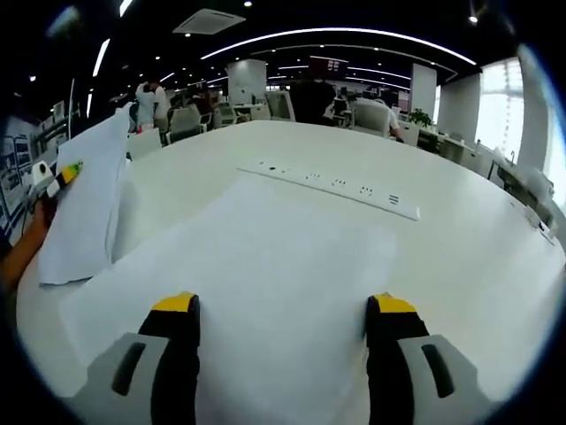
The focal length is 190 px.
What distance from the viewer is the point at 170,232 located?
0.580 ft

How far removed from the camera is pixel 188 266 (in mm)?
141

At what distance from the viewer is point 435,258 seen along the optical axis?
0.140 meters

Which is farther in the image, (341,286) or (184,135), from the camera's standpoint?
(184,135)

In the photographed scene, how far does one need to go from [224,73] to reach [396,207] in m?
6.515

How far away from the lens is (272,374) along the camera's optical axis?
7.7cm

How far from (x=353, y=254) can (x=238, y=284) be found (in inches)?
3.95

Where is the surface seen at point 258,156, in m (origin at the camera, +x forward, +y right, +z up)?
(0.374, -0.052, 0.123)

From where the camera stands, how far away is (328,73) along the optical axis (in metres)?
2.102

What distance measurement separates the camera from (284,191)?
246 mm

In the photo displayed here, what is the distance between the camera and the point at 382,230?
17.9 cm

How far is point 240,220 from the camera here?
0.194 m

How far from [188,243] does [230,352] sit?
114 millimetres

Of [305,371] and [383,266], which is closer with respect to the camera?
[305,371]

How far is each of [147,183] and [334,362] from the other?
15.39 inches

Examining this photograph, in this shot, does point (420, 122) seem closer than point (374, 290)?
No

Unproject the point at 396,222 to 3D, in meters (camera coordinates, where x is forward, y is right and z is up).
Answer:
(0.190, 0.133, -0.009)

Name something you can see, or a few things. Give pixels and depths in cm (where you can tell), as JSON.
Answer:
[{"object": "lifted papers", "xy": [84, 204]}, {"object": "flat sheet", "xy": [256, 266], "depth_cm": 14.6}, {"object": "white power strip", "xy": [332, 189], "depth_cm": 25.3}, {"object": "white bench", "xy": [469, 257]}]
